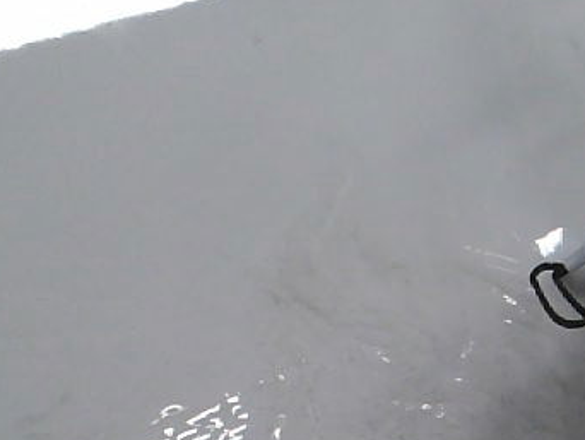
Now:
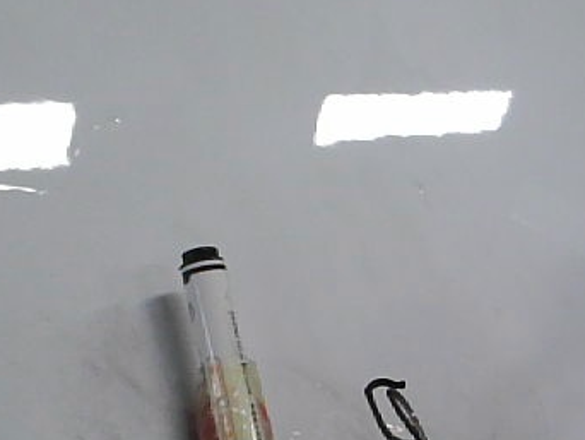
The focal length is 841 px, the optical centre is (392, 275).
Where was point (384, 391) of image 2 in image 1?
[548, 274]
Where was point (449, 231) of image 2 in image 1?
out of view
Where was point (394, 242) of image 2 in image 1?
[548, 115]
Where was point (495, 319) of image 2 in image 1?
out of view
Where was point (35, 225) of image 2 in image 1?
[201, 170]
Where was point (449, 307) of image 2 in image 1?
out of view
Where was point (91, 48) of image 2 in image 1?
out of view
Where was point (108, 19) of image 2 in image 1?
out of view
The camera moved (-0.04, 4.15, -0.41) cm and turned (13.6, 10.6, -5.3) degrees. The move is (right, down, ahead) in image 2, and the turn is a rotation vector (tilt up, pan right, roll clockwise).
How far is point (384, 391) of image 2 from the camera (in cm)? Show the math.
In image 1: (548, 274)
Lens distortion: small
Corrected for the turn = (548, 274) rotated by (-13.6, -10.6, 5.3) degrees = (382, 484)
Shift in y = 484 - 391 = 93 px
Pixels from centre = 484 - 275 = 209 px
Depth = (focal length * move down - pixels from centre * move ahead) / shift = (841 * 4.15 - 209 * (-0.41)) / 93 = (3490.15 - (-85.69)) / 93 = 3575.84 / 93 = 38.4 cm
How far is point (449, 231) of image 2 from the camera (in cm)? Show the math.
In image 1: out of view, so can't triangulate
Depth ≈ 45.0 cm
